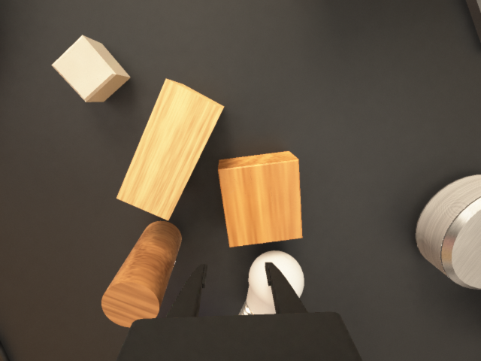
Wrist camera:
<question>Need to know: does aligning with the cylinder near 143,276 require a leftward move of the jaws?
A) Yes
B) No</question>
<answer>A</answer>
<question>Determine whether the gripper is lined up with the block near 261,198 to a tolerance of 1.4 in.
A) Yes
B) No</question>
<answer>B</answer>
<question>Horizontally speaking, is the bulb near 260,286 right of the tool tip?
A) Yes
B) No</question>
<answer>A</answer>
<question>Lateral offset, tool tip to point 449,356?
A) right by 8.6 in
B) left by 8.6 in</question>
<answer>A</answer>
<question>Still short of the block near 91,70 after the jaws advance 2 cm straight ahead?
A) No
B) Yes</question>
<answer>A</answer>
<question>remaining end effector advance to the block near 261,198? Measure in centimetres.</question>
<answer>0.6 cm</answer>
